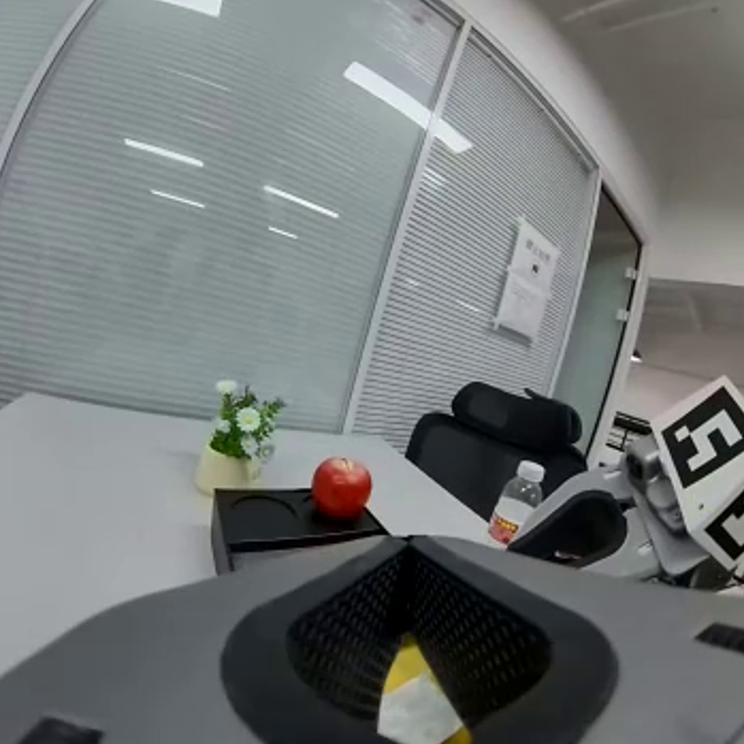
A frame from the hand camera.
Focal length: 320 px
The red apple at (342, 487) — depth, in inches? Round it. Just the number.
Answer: 15
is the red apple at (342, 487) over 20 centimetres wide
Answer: Nope.
